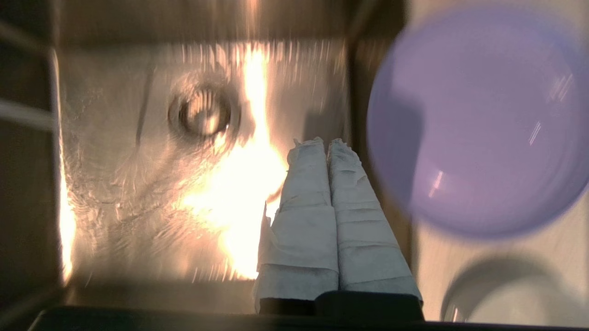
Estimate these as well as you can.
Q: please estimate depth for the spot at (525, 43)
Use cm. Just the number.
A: 25.6
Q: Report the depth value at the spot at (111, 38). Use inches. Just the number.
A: 17.3
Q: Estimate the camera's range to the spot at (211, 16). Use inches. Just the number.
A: 15.7
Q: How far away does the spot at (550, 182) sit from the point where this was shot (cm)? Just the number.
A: 26.4
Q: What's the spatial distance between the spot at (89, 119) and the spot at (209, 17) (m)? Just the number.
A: 0.277
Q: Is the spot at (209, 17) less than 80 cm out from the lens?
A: Yes
